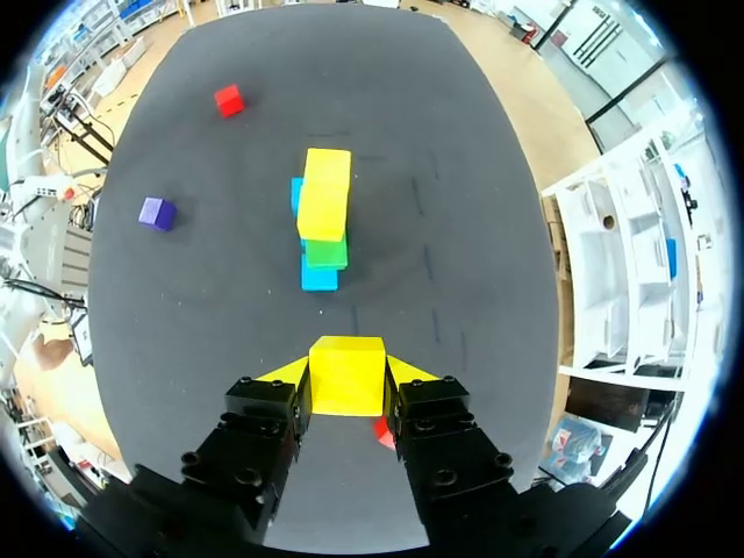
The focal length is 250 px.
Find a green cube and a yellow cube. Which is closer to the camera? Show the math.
Green cube: pixel (323, 255), depth ≈ 17.6 cm
Yellow cube: pixel (323, 197), depth ≈ 15.2 cm
Comparison: 15.2 < 17.6
Closer to the camera: yellow cube
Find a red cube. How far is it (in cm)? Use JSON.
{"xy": [228, 98], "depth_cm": 22.1}
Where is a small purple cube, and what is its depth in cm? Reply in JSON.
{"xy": [158, 212], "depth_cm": 19.1}
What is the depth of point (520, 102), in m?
1.279
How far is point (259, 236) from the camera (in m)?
0.232
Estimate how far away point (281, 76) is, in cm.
26.4
